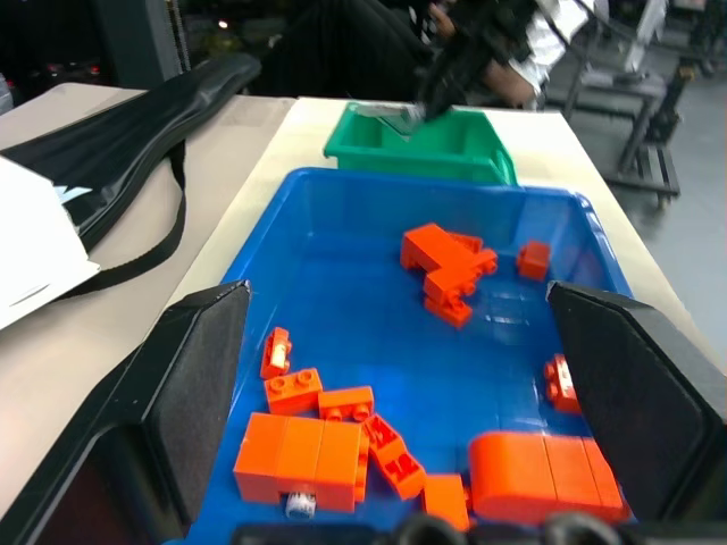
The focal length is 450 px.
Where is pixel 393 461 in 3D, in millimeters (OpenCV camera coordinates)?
(14, 86, 209)

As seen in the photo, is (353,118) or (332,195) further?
(353,118)

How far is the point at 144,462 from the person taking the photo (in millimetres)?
61

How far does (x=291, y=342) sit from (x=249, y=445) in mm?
92

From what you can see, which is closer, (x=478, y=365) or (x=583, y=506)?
(x=583, y=506)

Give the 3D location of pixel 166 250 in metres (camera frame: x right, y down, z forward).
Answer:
(-0.154, -0.020, 0.353)

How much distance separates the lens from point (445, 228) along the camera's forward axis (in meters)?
0.366

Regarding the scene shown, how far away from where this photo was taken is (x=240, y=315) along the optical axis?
3.70 inches

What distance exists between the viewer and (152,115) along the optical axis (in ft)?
1.668

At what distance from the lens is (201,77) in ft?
2.005

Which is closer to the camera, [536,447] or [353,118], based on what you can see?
[536,447]

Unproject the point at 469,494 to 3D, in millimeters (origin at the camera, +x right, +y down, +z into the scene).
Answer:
(49, 101, 206)

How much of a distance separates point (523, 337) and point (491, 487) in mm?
126

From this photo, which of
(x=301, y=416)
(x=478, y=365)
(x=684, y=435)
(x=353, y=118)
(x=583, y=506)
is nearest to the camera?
(x=684, y=435)

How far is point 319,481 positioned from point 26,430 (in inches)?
6.65

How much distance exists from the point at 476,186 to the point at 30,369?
32.4 cm

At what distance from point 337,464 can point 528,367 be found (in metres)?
0.142

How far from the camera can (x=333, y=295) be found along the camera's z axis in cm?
32.4

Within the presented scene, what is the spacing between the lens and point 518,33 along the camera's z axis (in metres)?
0.328

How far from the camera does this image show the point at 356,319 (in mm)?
305

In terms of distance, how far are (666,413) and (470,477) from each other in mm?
177

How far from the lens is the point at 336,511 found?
0.207 metres

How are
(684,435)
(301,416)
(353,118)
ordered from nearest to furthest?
(684,435) < (301,416) < (353,118)
